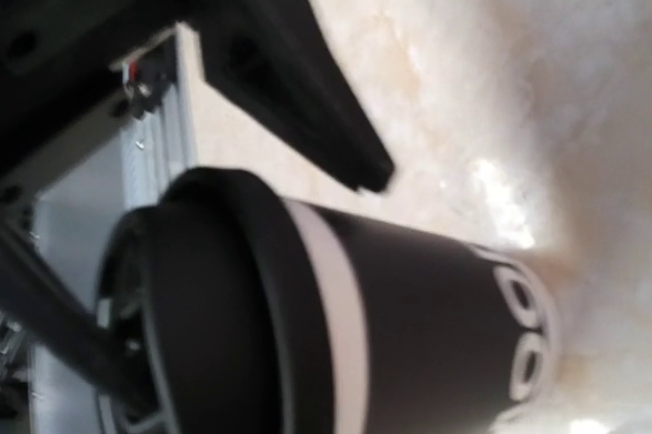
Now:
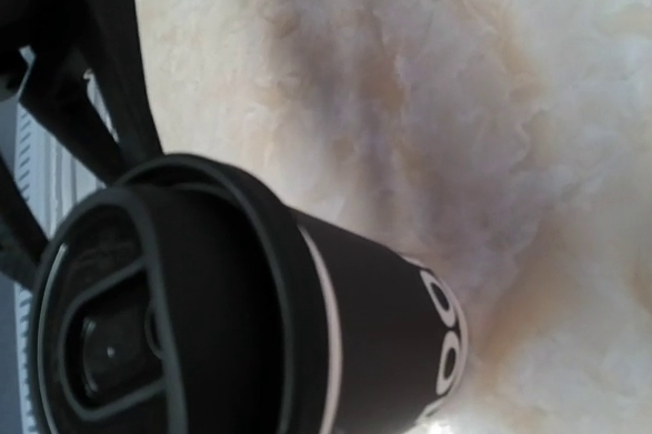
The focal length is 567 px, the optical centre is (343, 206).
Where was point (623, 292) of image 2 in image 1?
[646, 217]
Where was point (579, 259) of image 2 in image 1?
[597, 192]
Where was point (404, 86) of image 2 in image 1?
[420, 68]
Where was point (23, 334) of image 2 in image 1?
hidden
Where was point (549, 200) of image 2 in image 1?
[560, 141]
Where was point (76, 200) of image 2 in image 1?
hidden
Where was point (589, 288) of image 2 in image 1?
[611, 220]
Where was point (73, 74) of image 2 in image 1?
moved
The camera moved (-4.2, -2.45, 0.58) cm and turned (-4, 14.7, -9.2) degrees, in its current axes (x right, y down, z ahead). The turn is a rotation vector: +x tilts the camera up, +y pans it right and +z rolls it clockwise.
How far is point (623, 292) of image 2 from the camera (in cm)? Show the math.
In image 1: (646, 217)
Lens distortion: too large to triangulate
Depth by eye ≈ 16.6 cm
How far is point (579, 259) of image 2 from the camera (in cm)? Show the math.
In image 1: (597, 192)
Lens distortion: too large to triangulate
Depth by eye ≈ 17.6 cm
